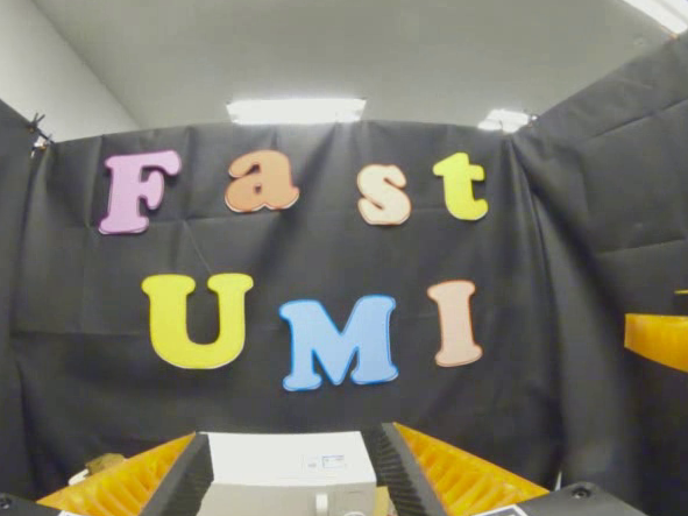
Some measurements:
When the surface at (461, 283) and the surface at (160, 360) are compared by camera distance, the farther is the surface at (461, 283).
The camera's distance to the surface at (169, 428) comes out to 94.6cm.
The range from the camera to the surface at (349, 203) is 127.1cm.
As the crow flies, the surface at (349, 203) to the surface at (169, 428) is 103.5cm.
Measured from the camera, the surface at (288, 428) is 106.3cm away.
The surface at (38, 323) and the surface at (341, 503) differ in depth, and the closer of them is the surface at (341, 503).
